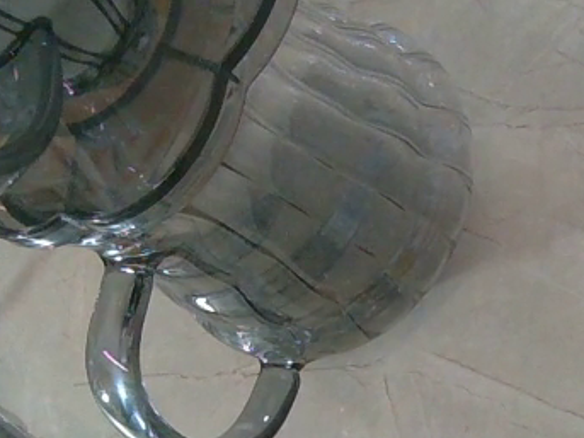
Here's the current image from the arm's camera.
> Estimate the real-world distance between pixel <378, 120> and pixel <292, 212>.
roughly 34 millimetres
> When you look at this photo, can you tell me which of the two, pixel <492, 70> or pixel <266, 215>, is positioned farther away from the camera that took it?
The more distant is pixel <492, 70>.
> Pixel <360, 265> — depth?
169 millimetres or so.
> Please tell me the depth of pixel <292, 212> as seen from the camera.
The camera is 152 millimetres from pixel <292, 212>.
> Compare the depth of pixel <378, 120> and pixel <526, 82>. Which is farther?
Pixel <526, 82>.
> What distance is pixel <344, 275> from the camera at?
168 millimetres or so.
